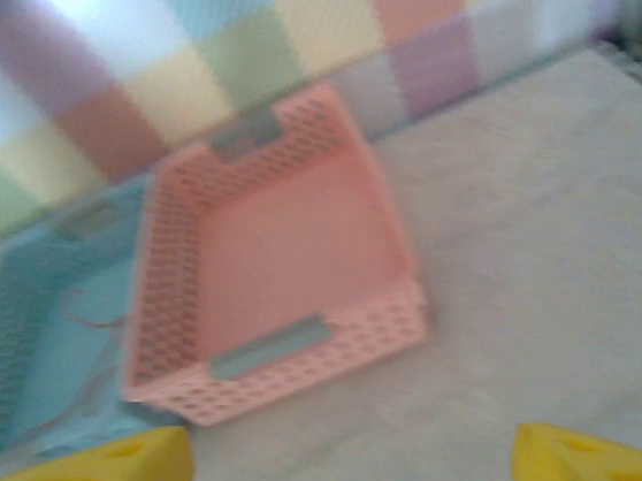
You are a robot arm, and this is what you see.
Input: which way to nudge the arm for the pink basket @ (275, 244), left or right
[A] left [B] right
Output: [A] left
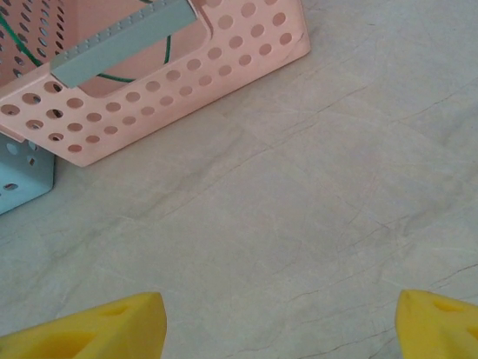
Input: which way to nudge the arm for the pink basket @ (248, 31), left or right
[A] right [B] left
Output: [B] left
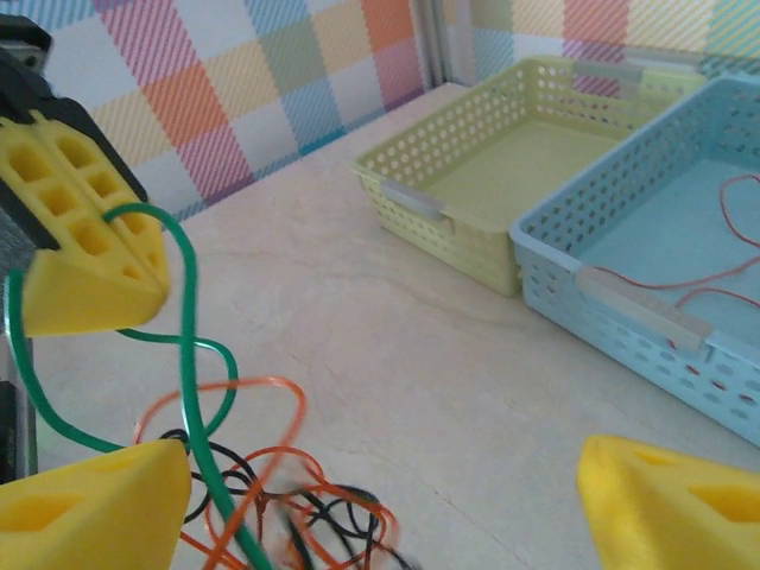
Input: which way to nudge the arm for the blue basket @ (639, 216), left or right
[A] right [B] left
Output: [A] right
